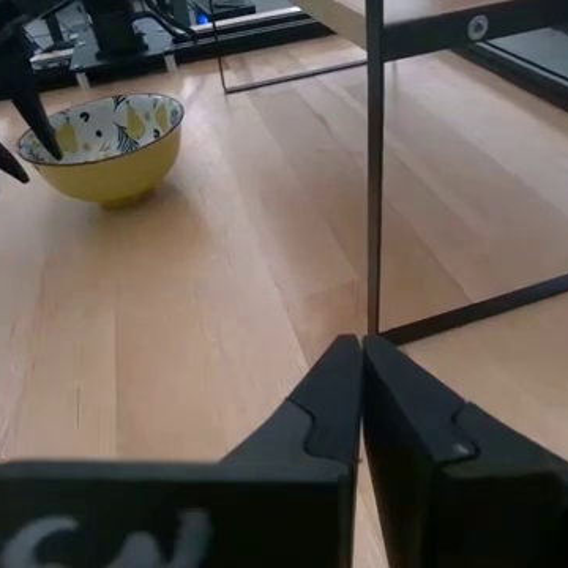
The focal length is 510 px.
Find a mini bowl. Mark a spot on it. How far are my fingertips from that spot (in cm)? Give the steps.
Where the fingertips would meet: pixel (363, 372), depth ~ 10.9 cm
Mini bowl: pixel (117, 131), depth ~ 42.1 cm
Forward = object depth - fingertip depth = 42.1 - 10.9 = 31.2 cm
Right of the fingertips ~ -17.4 cm
Down from the fingertips ~ -14.6 cm
Straight-line distance = sqrt(forward**2 + right**2 + down**2) = sqrt(31.2**2 + (-17.4)**2 + (-14.6)**2) = 38.6 cm
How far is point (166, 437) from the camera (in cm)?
22.4
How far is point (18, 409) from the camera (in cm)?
24.6
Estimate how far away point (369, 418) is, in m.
0.09
